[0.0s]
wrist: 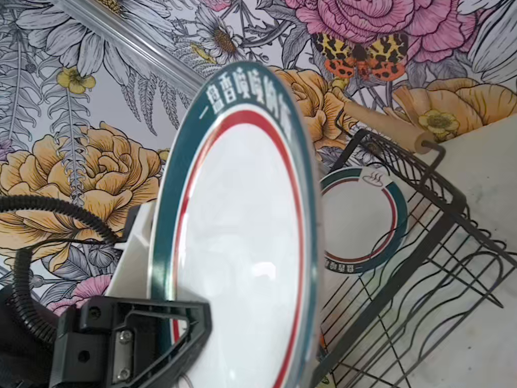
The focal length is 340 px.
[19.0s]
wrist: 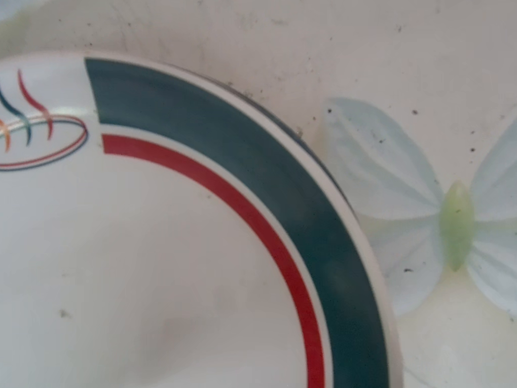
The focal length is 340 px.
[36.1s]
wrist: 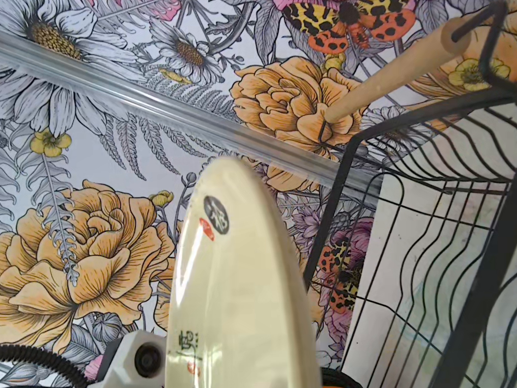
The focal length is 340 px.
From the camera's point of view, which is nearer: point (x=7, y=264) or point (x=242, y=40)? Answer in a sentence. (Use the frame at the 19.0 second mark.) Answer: Comparing point (x=7, y=264) and point (x=242, y=40), the smaller distance from the camera belongs to point (x=7, y=264).
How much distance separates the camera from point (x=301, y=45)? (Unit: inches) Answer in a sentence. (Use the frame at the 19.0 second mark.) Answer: The estimated depth of point (x=301, y=45) from the camera is 5.5 in.
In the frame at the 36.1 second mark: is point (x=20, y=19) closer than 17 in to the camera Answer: No
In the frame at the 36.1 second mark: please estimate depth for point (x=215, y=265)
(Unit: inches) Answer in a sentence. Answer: The range from the camera to point (x=215, y=265) is 5.7 in.
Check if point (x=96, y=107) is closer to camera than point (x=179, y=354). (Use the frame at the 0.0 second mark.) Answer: No
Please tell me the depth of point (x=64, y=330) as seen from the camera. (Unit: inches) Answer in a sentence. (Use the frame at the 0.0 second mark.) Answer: The camera depth at point (x=64, y=330) is 8.1 in.
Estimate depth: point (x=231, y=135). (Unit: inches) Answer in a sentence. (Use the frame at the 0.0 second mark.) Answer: Point (x=231, y=135) has a depth from the camera of 7.0 in.
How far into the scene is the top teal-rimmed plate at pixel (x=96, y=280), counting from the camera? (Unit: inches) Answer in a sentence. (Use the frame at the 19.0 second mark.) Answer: The top teal-rimmed plate at pixel (x=96, y=280) sits 4.4 in from the camera.
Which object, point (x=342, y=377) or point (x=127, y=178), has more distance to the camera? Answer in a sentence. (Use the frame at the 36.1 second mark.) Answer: Out of point (x=342, y=377) and point (x=127, y=178), the one further from the camera is point (x=127, y=178).
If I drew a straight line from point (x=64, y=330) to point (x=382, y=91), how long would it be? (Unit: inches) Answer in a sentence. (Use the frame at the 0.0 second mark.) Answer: The straight-line distance between point (x=64, y=330) and point (x=382, y=91) is 22.2 in.
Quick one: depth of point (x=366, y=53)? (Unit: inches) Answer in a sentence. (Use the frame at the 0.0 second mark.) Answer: Relative to the camera, point (x=366, y=53) sits at a depth of 21.6 in.
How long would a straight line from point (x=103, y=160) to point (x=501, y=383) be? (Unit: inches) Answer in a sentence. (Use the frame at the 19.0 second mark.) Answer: As the crow flies, point (x=103, y=160) to point (x=501, y=383) is 6.5 in.
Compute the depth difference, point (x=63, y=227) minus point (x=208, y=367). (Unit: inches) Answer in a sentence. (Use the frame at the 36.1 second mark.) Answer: Behind point (x=208, y=367), at a greater camera distance, sits point (x=63, y=227), by 20.3 in.
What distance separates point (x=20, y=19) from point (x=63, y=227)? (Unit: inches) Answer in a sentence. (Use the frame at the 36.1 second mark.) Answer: The actual distance between point (x=20, y=19) and point (x=63, y=227) is close to 13.8 in.
